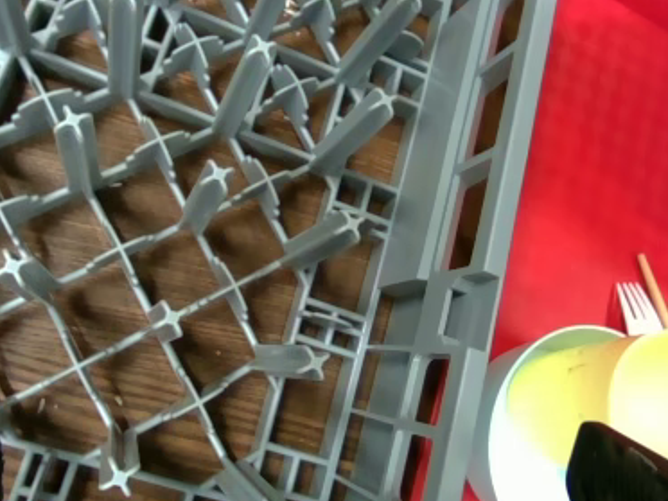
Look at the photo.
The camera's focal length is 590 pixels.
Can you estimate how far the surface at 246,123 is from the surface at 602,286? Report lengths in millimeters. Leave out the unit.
236
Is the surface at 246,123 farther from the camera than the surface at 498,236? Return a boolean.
true
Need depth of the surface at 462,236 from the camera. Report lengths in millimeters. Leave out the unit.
284
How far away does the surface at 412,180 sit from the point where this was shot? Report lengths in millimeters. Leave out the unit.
305
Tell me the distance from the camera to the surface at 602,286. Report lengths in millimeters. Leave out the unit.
367
